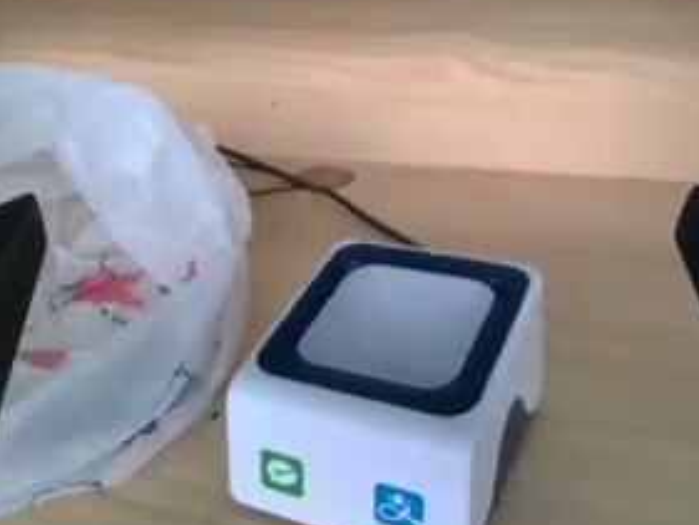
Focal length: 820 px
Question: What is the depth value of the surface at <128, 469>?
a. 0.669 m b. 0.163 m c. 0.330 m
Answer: c.

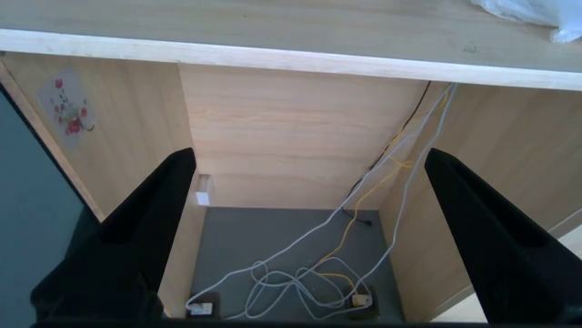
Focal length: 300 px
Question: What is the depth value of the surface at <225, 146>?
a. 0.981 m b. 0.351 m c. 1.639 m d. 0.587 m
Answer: a.

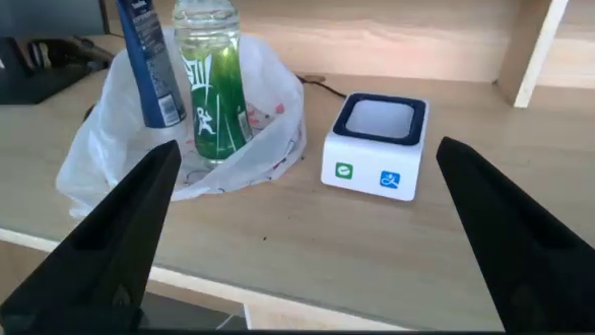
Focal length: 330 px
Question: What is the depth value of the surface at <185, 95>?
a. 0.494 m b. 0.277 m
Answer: a.

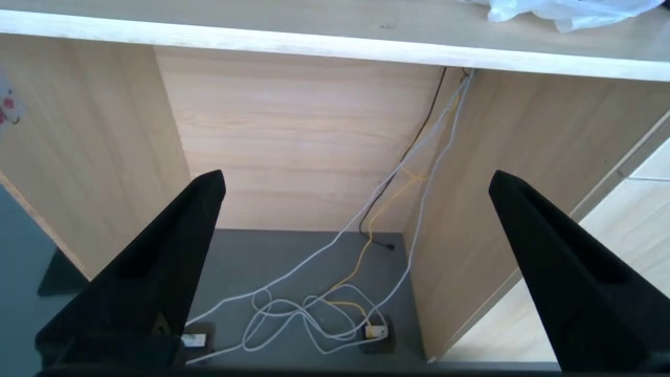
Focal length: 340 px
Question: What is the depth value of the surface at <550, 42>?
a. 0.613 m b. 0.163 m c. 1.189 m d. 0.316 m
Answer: d.

